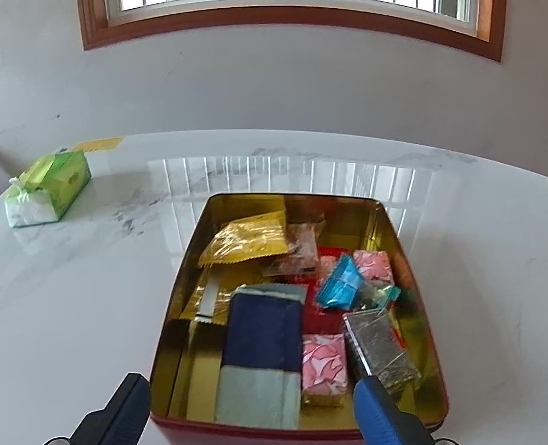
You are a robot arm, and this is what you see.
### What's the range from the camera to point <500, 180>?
21.4 inches

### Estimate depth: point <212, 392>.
8.3 inches

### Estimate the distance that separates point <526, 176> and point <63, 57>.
59.4 inches

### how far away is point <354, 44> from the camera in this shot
40.5 inches

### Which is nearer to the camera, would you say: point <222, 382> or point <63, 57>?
point <222, 382>

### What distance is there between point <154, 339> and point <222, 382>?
3.5 inches

